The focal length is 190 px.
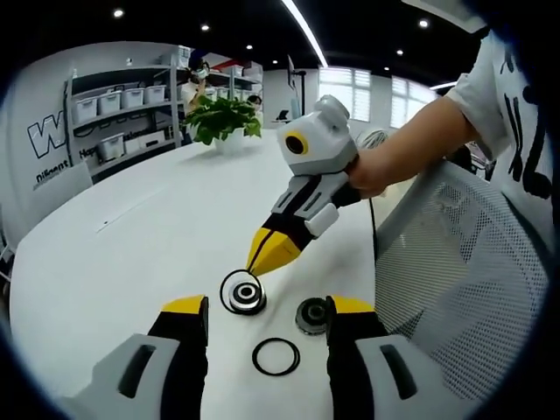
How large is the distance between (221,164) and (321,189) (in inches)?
23.76

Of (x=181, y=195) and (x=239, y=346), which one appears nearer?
(x=239, y=346)

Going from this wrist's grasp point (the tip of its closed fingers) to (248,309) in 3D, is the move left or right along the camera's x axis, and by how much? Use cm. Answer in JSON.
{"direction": "left", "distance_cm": 3.3}

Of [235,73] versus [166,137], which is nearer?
[166,137]

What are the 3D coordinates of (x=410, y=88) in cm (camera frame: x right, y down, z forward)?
(387.1, -356.9, 331.4)

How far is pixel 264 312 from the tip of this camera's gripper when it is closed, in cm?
9.4

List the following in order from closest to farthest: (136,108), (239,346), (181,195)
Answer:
(239,346) → (181,195) → (136,108)

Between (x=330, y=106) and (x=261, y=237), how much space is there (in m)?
0.15

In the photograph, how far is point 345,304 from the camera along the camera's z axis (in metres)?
0.09

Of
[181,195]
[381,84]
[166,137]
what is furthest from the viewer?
[381,84]

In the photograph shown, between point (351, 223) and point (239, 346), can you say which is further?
point (351, 223)

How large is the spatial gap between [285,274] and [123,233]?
353 millimetres

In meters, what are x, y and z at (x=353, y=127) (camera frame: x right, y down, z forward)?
(2.223, -2.448, 4.553)

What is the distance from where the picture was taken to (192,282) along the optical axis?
222 millimetres

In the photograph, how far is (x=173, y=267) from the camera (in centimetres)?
24.1

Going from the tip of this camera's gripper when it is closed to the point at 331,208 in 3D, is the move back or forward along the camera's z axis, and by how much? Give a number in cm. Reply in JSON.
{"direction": "forward", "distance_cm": 4.7}

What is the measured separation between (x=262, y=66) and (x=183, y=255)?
5.95m

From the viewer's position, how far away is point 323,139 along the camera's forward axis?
0.531 feet

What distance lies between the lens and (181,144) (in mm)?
2289

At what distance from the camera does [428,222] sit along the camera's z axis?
0.20 m

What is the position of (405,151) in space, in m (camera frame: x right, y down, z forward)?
(0.176, -0.083, 0.196)

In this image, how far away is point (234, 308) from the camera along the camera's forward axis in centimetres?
18.4

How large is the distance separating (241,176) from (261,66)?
494.1 cm

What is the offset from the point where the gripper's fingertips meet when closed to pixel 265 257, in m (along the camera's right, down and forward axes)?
(-0.013, -0.019, 0.044)

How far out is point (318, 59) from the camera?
3643 millimetres

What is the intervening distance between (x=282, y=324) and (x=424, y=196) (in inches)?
11.02

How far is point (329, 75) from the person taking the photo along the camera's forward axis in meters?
4.12
